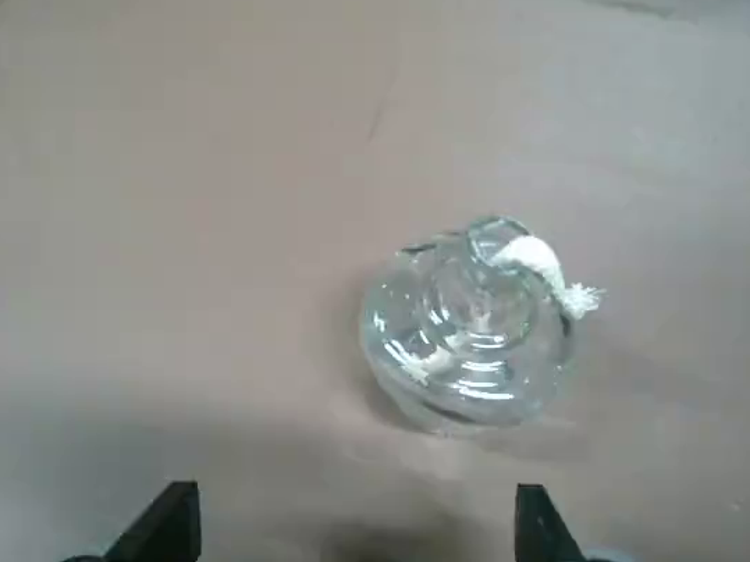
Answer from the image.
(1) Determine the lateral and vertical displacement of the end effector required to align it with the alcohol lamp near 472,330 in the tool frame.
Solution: right by 39 millimeters and up by 39 millimeters
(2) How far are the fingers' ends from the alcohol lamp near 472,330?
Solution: 78 millimeters
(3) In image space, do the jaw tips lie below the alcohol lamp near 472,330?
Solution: yes
